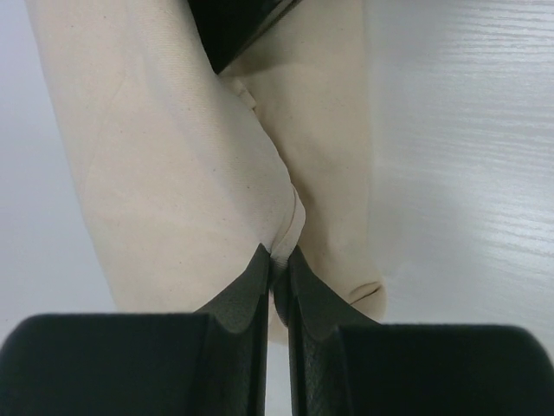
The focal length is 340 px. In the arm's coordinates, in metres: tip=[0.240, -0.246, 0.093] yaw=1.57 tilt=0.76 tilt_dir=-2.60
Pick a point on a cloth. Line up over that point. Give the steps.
Cloth: at (183, 185)
Going straight down, the gripper lands at: (324, 225)
Offset right in the picture ≈ -0.079 m
Offset up in the picture ≈ 0.022 m
Picture right, in the arm's axes = (cos(yaw), sin(yaw)) = (cos(1.57), sin(1.57)) = (0.001, 1.000)
Picture up, in the arm's axes = (-sin(yaw), cos(yaw)) = (-1.000, 0.001)
Move = offset right × picture right + offset up × picture up = -0.079 × (0.001, 1.000) + 0.022 × (-1.000, 0.001) = (-0.022, -0.079) m
Target = tip + move = (0.240, -0.246) + (-0.022, -0.079) = (0.218, -0.325) m
Length of the move = √((-0.022)² + (-0.079)²) = 0.082 m
Lined up to begin with (within 0.02 m)? 0.082 ≥ 0.02, so no
